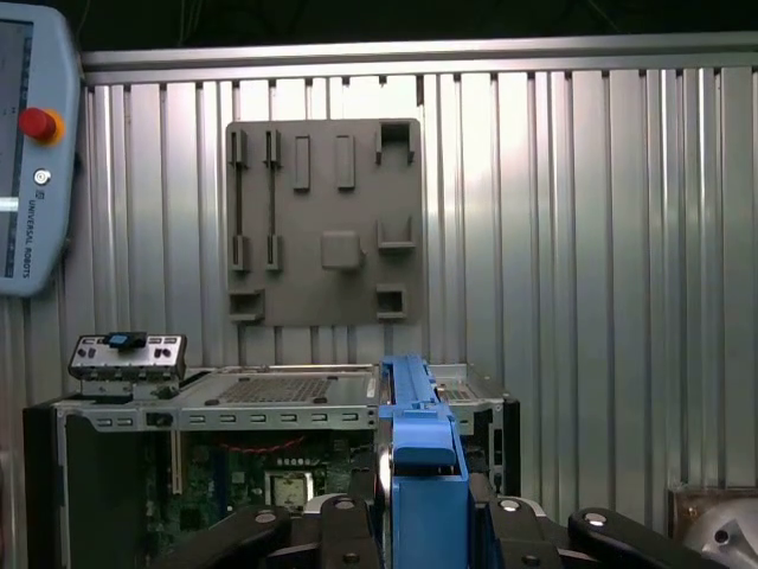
In this image, is the grey fixture plate narrower than 500 mm?
a: No b: Yes
Answer:
b
How far does the teach pendant lie from the point of view of this shot?
a: 982 mm b: 470 mm
Answer:
b
Could you estimate how far the grey fixture plate is from the camera?
a: 1039 mm b: 495 mm
Answer:
b
